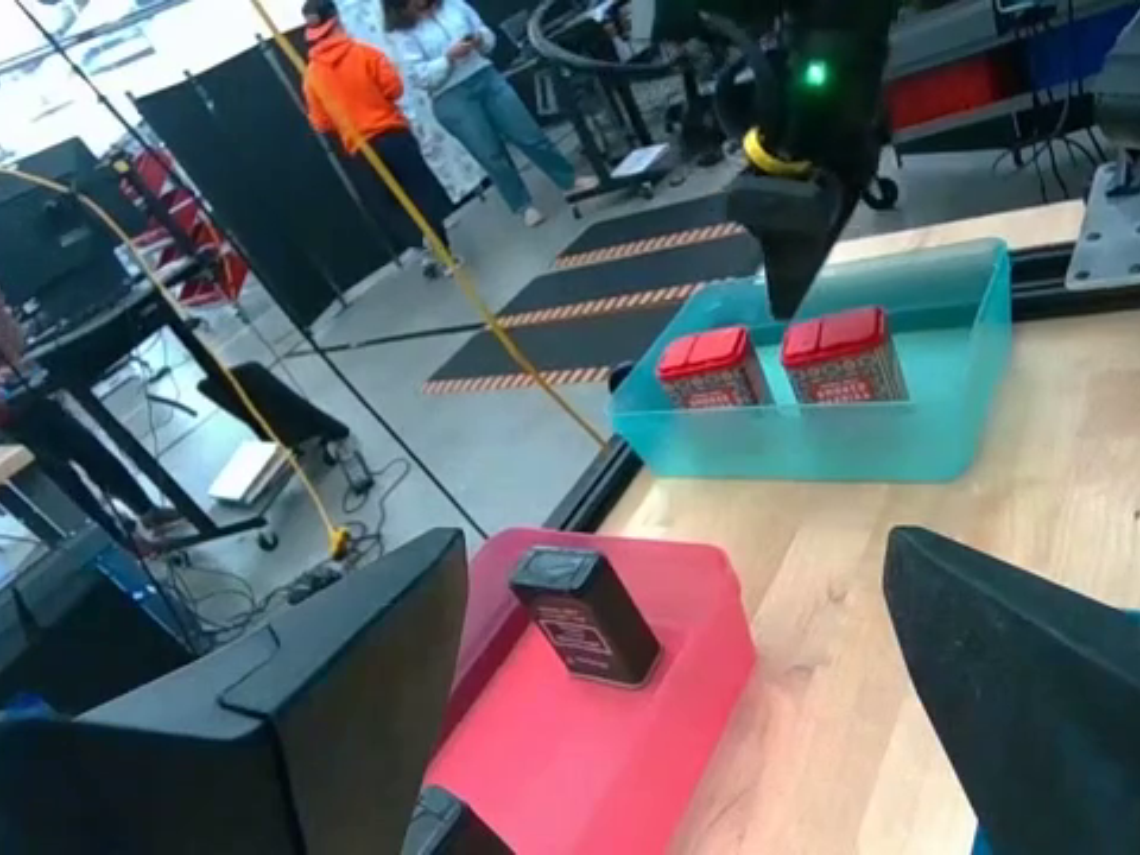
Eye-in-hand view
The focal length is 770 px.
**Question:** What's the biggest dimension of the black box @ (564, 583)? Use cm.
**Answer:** Approx. 10 cm.

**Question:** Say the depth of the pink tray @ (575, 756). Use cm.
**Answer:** Approx. 42 cm.

